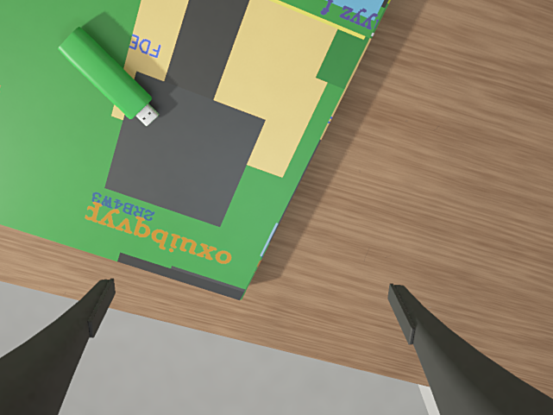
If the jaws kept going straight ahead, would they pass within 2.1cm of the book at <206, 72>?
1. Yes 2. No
2. No
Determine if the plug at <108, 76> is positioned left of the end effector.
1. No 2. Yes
2. Yes
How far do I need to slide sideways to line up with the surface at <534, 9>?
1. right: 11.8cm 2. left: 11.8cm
1. right: 11.8cm
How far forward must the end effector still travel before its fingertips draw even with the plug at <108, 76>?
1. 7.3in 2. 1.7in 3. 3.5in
3. 3.5in
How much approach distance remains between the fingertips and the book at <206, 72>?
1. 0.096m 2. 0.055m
1. 0.096m
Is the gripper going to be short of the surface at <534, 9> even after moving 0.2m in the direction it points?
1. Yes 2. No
2. No
